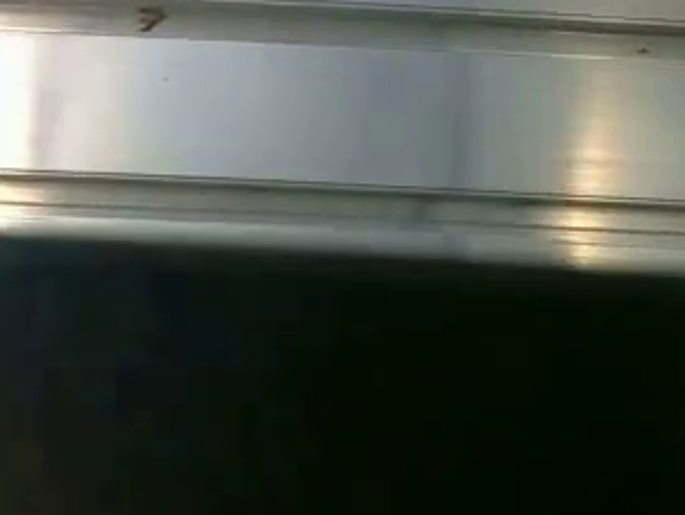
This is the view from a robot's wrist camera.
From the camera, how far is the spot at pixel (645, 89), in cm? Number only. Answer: 21.7
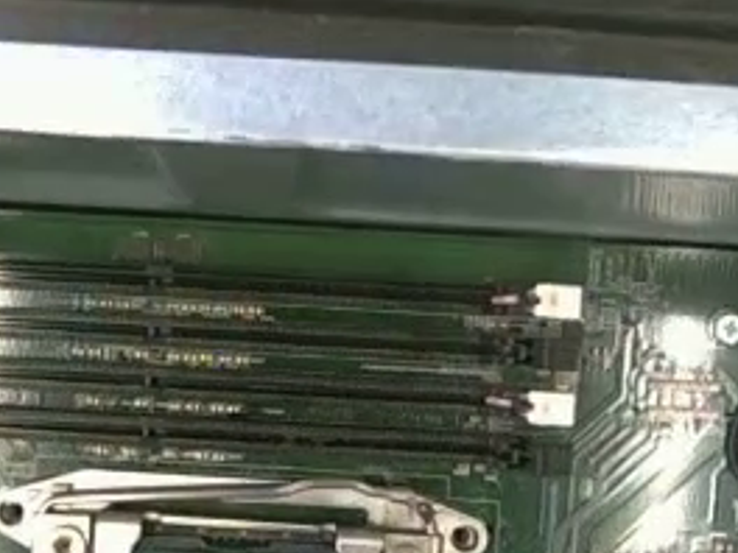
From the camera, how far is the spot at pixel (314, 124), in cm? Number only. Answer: 8.2
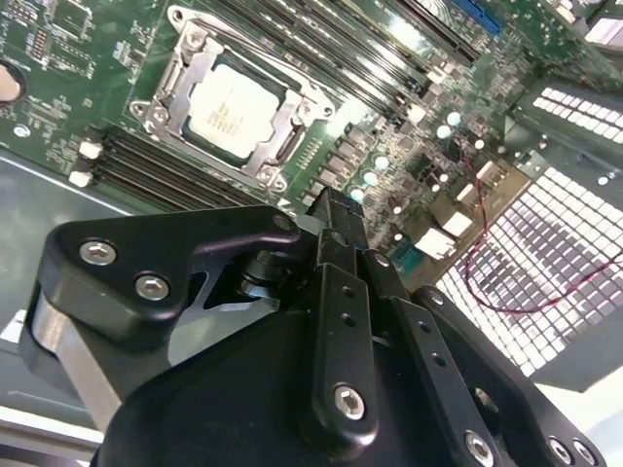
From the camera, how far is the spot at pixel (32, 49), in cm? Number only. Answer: 20.3
